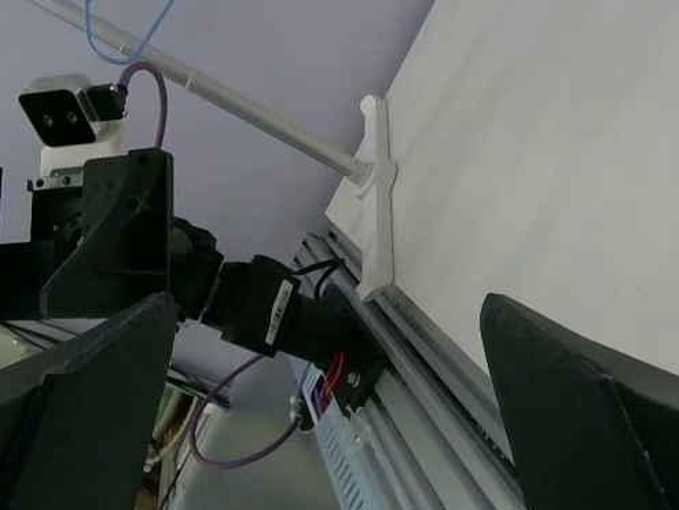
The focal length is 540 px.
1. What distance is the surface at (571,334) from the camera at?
That's 11.2 cm.
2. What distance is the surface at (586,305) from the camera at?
That's 31.4 cm.
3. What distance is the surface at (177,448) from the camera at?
That's 104.7 cm.
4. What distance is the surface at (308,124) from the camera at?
That's 81.0 cm.
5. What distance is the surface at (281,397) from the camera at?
That's 67.9 cm.
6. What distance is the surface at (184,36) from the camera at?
That's 72.8 cm.
